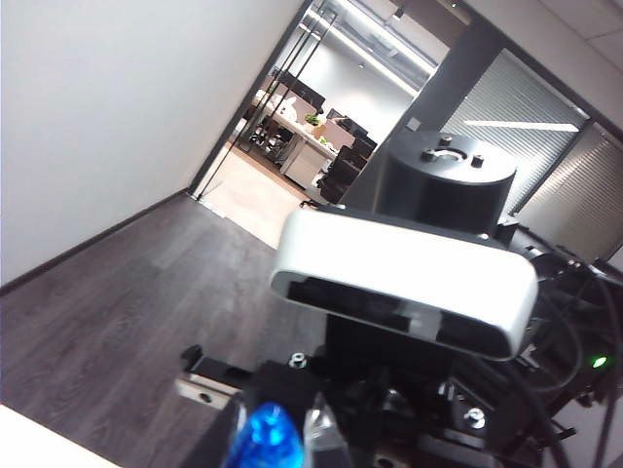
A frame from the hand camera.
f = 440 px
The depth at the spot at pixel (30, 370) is 1.4 m.
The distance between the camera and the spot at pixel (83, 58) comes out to 1.2 m.
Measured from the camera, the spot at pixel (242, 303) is 2.5 m away.
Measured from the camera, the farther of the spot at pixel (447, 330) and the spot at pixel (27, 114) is the spot at pixel (27, 114).
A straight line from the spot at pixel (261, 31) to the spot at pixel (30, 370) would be 2.0 m long.
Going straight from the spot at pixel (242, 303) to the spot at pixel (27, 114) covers 1.6 m.
